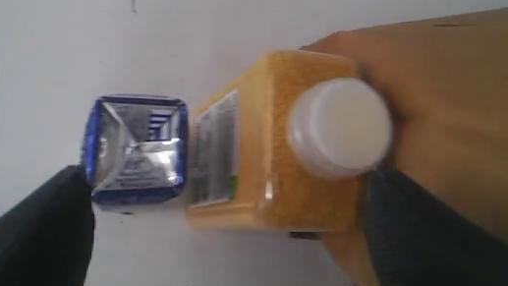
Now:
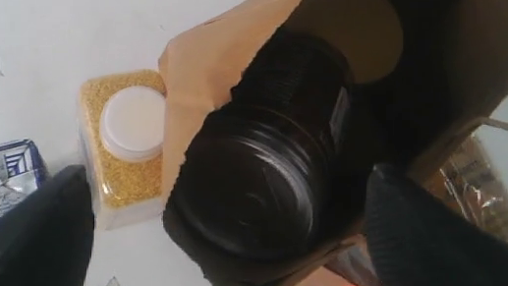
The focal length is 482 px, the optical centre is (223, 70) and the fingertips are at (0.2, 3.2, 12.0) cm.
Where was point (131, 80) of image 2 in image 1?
[326, 67]
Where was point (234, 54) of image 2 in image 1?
out of view
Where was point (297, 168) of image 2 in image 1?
out of view
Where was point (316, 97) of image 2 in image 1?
out of view
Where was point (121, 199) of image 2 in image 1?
[278, 214]
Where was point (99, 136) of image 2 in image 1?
[283, 128]
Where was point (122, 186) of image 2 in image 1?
[283, 198]
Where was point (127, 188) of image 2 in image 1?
[288, 203]
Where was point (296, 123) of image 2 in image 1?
out of view
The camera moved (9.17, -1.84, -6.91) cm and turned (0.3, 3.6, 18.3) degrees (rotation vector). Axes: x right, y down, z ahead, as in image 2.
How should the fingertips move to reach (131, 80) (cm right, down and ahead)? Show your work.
In image 1: (326, 67)
Lens distortion: small
Corrected for the turn = (326, 67) rotated by (-0.3, -3.6, -18.3) degrees = (290, 42)
Shift in x = 290 - 131 = 159 px
Pixels from centre = 290 - 223 = 67 px
Depth = (focal length * move right - pixels from centre * move ahead) / shift = (482 * 9.17 - 67 * (-6.91)) / 159 = (4419.94 - (-462.97)) / 159 = 4882.91 / 159 = 30.7 cm
Right of the camera = (x - centre x) * depth / focal length = (131 - 223) * 30.7 / 482 = -5.9 cm
Down from the camera = (y - centre y) * depth / focal length = (80 - 70) * 30.7 / 482 = 0.6 cm
Offset = (right, down, depth) - fingertips = (-5.9, 0.6, 30.7) - (0.2, 3.2, 12.0) = (-6.1, -2.6, 18.7) cm
Between the fingers? no
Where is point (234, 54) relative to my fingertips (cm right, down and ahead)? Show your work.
In image 1: out of view, so can't triangulate
Estimated depth ~ 21.2 cm
Right of the camera = (x - centre x) * depth / focal length = (234 - 223) * 21.2 / 482 = 0.5 cm
Down from the camera = (y - centre y) * depth / focal length = (54 - 70) * 21.2 / 482 = -0.7 cm
Offset = (right, down, depth) - fingertips = (0.5, -0.7, 21.2) - (0.2, 3.2, 12.0) = (0.3, -3.9, 9.2) cm
Between the fingers? no
